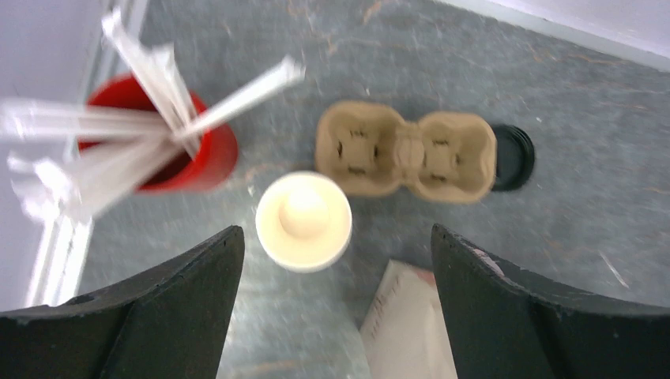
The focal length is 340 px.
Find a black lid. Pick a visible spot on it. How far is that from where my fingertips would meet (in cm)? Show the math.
Where the fingertips would meet: at (336, 233), depth ≈ 14.9 cm
Black lid: at (515, 163), depth ≈ 47.2 cm
Ahead = object depth − fingertip depth = 47.2 − 14.9 = 32.3 cm
Right of the fingertips ≈ 24.4 cm
Down from the fingertips ≈ -5.6 cm
Straight-line distance = √(ahead² + right² + down²) = √(32.3² + 24.4² + (-5.6)²) = 40.9 cm
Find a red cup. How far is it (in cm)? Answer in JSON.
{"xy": [198, 174], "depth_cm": 31.7}
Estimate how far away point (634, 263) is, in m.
0.509
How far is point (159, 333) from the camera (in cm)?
8.0
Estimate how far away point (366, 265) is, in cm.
46.7
